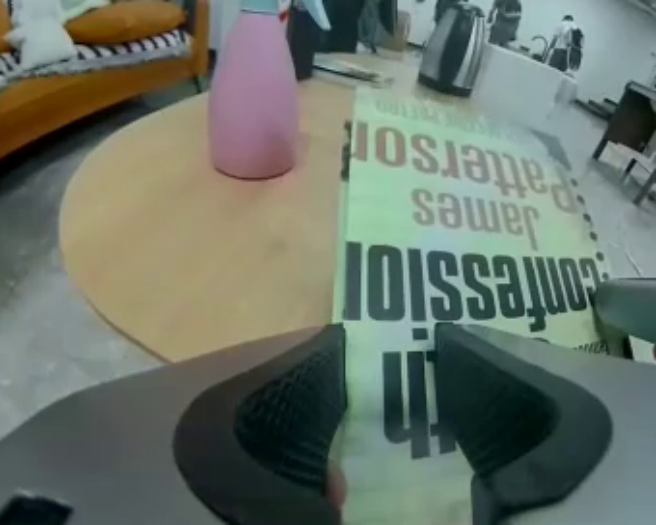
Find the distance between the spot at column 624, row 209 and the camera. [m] 1.183
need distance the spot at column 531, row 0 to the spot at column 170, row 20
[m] 5.782
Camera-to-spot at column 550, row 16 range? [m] 2.969
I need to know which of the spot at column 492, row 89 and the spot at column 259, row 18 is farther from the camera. spot at column 492, row 89
